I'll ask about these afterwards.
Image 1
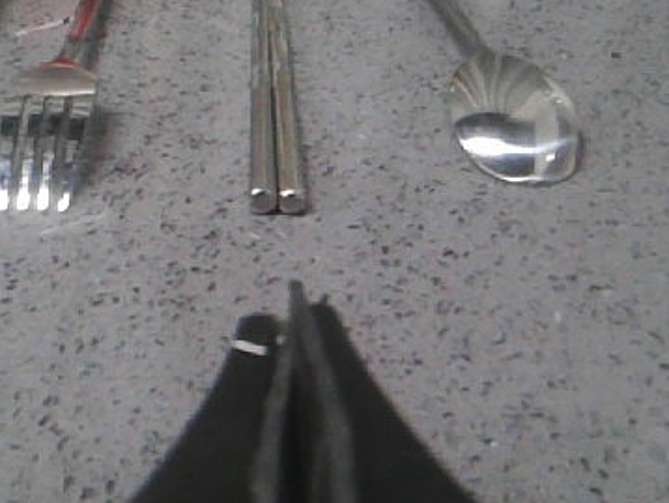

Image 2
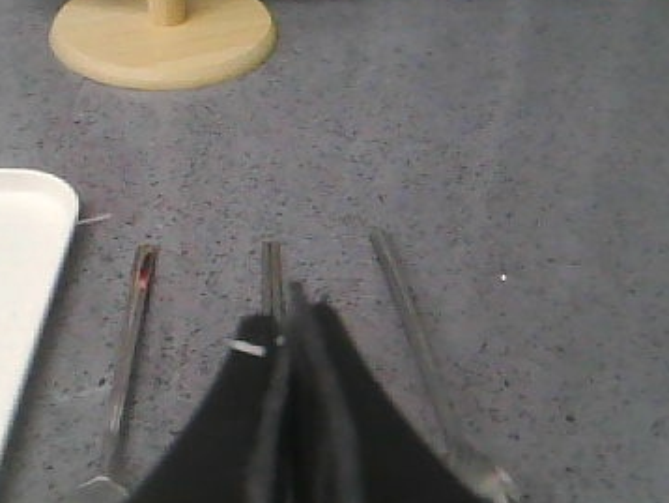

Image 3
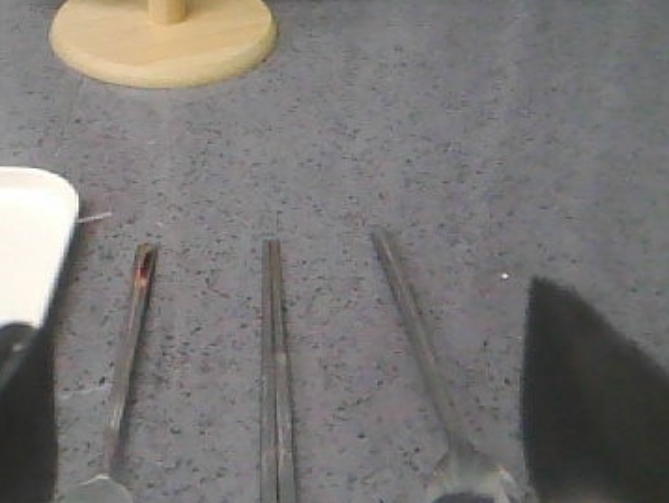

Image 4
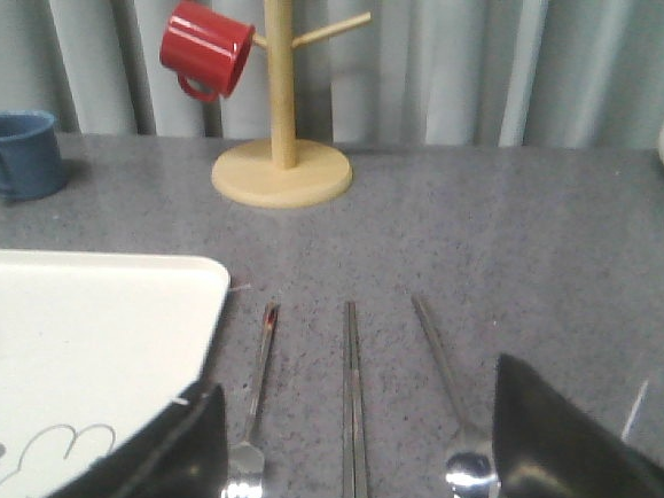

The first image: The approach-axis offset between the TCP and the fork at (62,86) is 13.9 centimetres.
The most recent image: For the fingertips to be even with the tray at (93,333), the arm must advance 25.3 centimetres.
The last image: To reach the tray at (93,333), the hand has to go left.
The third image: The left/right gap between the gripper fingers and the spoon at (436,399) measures 5.8 centimetres right.
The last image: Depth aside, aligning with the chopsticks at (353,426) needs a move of 0.3 centimetres left and 14.0 centimetres down.
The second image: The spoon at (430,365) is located 27.1 centimetres from the end effector's fingertips.
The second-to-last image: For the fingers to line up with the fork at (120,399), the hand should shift 6.5 centimetres left.
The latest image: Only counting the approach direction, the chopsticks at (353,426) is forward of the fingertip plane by 18.5 centimetres.
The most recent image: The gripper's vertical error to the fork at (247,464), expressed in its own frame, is 14.1 centimetres down.
